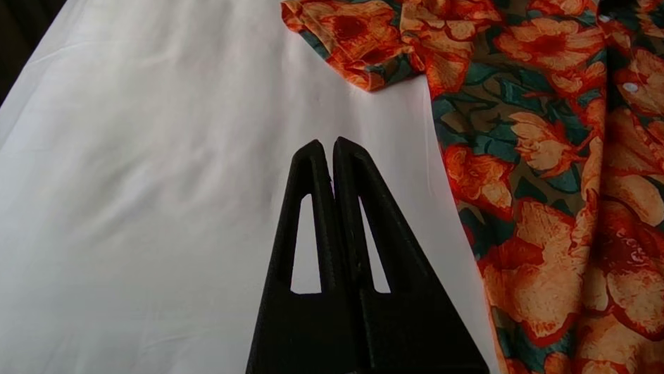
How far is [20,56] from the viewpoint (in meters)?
1.092

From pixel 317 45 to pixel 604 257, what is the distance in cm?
31.7

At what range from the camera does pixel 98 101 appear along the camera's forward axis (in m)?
0.364

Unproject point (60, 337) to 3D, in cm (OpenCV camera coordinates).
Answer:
(-15.3, 8.5, 24.2)

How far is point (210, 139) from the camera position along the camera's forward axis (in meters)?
0.361

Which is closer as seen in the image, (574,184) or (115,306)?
(115,306)

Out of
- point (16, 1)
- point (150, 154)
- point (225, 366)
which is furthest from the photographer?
point (16, 1)

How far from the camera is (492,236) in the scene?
1.064 ft

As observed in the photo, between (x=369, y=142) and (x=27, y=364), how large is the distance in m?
0.284

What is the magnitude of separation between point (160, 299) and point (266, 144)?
0.151 m

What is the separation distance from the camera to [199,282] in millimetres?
280

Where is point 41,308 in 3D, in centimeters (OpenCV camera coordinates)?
(-16.9, 7.1, 24.9)

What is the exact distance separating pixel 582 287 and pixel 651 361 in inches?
2.07

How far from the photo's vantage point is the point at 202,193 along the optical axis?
0.324 m

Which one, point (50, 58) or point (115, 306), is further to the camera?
point (50, 58)

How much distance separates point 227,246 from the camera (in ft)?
0.985

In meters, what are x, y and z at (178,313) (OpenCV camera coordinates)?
(-0.092, 0.076, 0.265)

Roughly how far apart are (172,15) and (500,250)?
1.311 feet

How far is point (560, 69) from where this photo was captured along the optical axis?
18.22 inches

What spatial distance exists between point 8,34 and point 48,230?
1058 millimetres

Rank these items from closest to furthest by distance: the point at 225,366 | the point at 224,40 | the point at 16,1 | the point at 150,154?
the point at 225,366 < the point at 150,154 < the point at 224,40 < the point at 16,1

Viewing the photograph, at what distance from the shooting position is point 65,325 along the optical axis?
247 millimetres

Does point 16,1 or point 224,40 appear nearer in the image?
point 224,40
